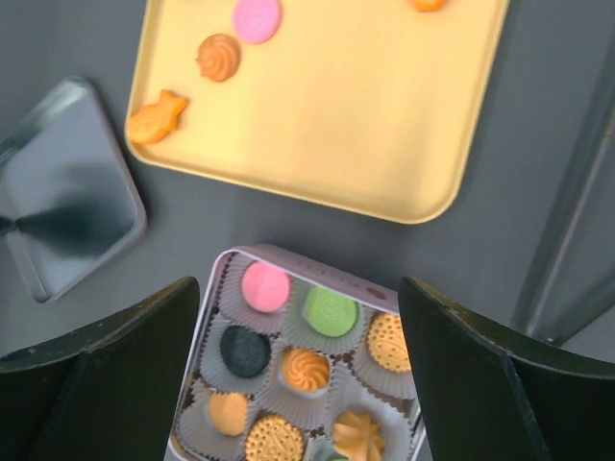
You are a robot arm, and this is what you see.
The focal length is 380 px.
Operator: Scanning this photo from top to bottom, which of the pink disc or the lid do you reach last?
Robot: the lid
Operator: In a pixel editor, which arrow, left or right, would you hold to drag a marker placed on the pink disc over to the lid?
Robot: left
Operator: Where would you grab the lid, its right or left side, to pull it in toward the middle of the image?
Robot: right
